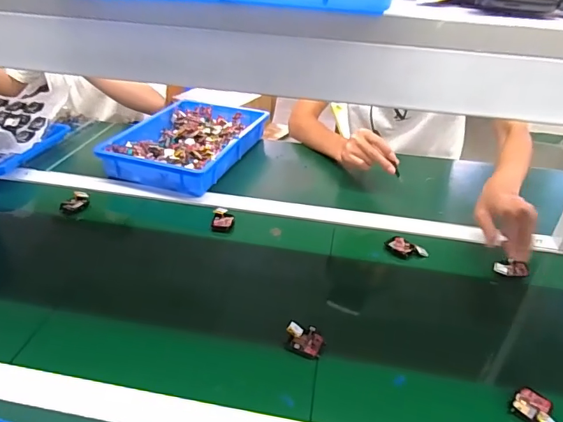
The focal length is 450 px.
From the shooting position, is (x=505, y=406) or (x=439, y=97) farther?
(x=505, y=406)

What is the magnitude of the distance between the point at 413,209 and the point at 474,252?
406 millimetres

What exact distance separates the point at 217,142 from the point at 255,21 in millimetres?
747

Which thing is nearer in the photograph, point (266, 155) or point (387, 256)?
point (387, 256)

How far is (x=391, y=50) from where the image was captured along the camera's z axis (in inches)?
10.64

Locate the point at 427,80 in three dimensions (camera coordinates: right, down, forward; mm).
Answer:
(91, -82, 279)

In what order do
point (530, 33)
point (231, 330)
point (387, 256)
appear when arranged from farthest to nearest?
point (387, 256) → point (231, 330) → point (530, 33)

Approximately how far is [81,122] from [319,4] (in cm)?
99.9

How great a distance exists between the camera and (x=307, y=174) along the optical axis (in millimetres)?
960

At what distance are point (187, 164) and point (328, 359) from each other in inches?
20.05

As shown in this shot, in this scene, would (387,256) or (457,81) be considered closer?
(457,81)

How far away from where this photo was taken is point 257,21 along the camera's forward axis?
0.878 ft

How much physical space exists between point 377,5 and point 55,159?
91.1 cm

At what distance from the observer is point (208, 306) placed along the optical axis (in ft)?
2.038

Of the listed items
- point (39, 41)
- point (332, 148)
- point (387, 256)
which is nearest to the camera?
point (39, 41)

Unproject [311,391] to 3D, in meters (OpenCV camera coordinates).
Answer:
(0.035, 0.211, 0.523)

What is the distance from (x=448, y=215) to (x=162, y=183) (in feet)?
2.205

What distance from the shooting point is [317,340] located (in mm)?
569

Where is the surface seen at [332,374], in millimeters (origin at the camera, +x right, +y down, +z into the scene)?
(62, 198, 539)

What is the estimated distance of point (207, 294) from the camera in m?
0.628

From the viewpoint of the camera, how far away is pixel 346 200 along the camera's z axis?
98.0 centimetres

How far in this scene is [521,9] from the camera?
26.6cm

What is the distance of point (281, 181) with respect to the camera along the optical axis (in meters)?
0.955
